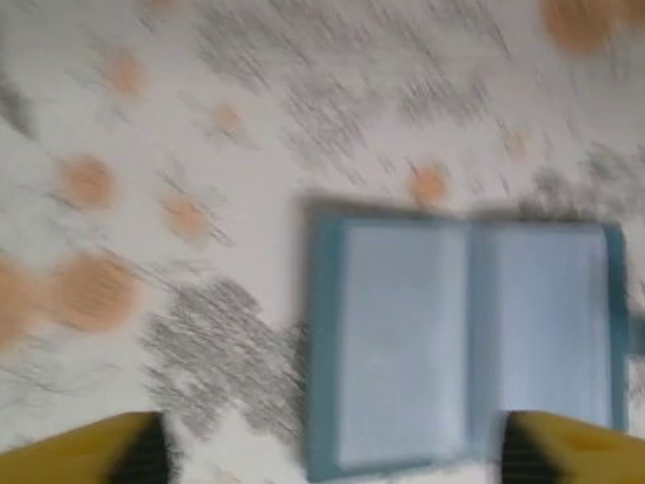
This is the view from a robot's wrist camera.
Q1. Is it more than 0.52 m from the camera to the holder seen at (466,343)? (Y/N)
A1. N.

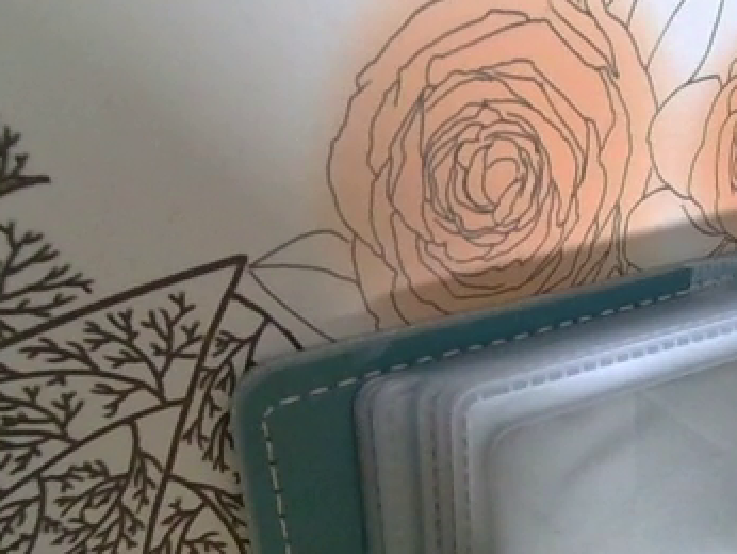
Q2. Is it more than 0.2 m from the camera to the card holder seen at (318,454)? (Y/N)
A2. N.

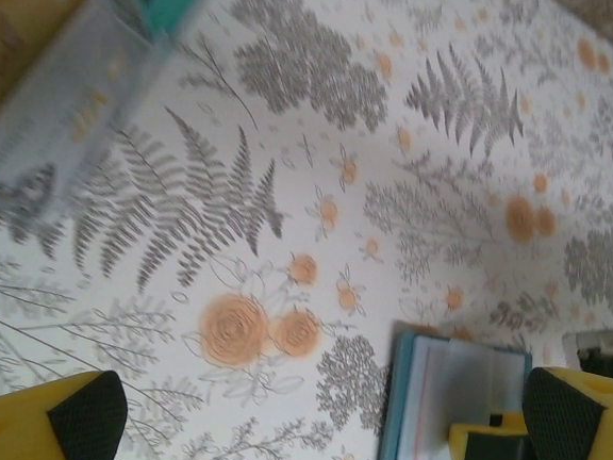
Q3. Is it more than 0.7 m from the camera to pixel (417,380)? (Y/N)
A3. N.

